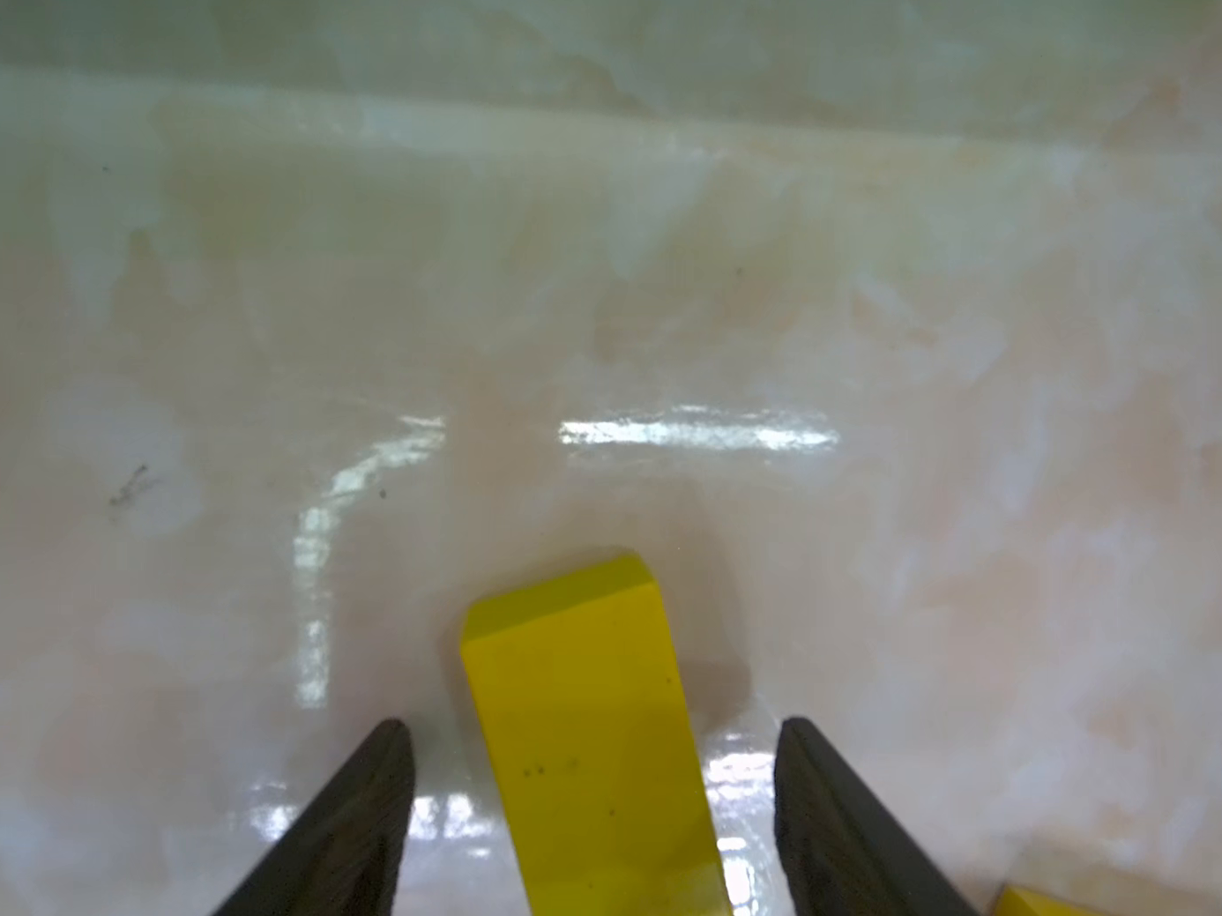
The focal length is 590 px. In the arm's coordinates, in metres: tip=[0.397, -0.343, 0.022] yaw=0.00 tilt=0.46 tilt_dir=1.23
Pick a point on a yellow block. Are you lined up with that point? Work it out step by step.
Yellow block: pixel (570, 627)
Where the gripper would land: (600, 746)
Gap right in the image ≈ -0.006 m
Gap up in the image ≈ 0.022 m
Image right, in the arm's axes = (cos(yaw), sin(yaw)) = (cos(0.00), sin(0.00)) = (1.000, 0.000)
Image up, in the arm's axes = (-sin(yaw), cos(yaw)) = (0.000, 1.000)
Move = gap right × image right + gap up × image up = -0.006 × (1.000, 0.000) + 0.022 × (0.000, 1.000) = (-0.006, 0.022) m
New position = tip + move = (0.397, -0.343) + (-0.006, 0.022) = (0.391, -0.321) m
Distance to move = √((-0.006)² + 0.022²) = 0.023 m
Lined up (within 0.02 m)? 0.023 ≥ 0.02, so no
